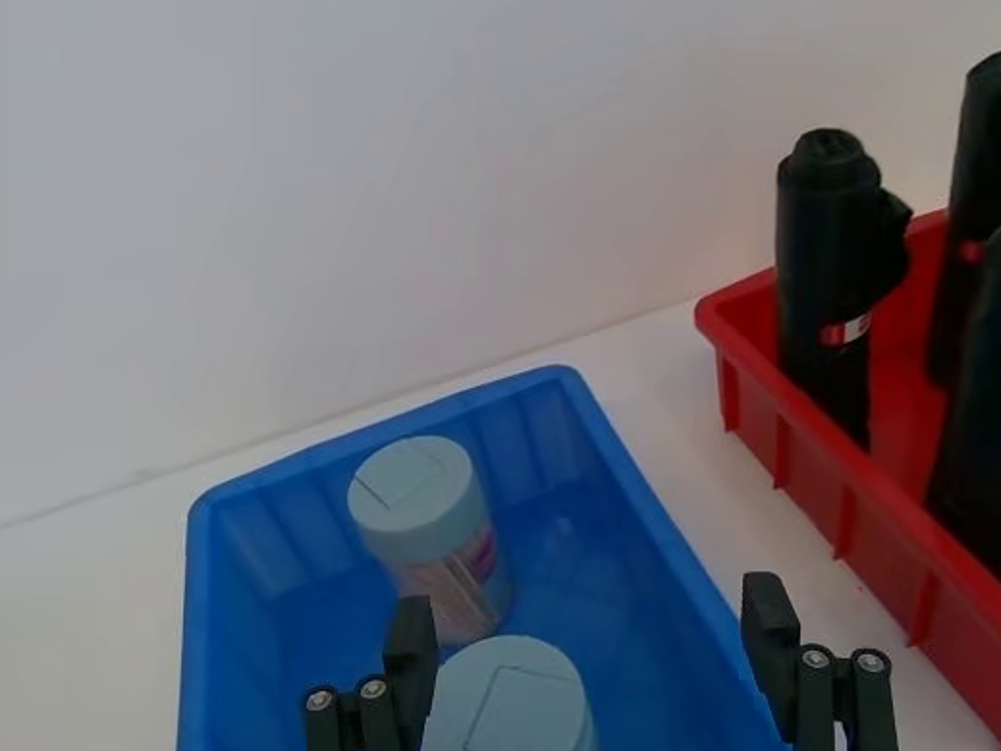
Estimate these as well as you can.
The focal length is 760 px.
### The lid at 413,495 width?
Best guess: 45 mm.

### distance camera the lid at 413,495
That's 278 mm.

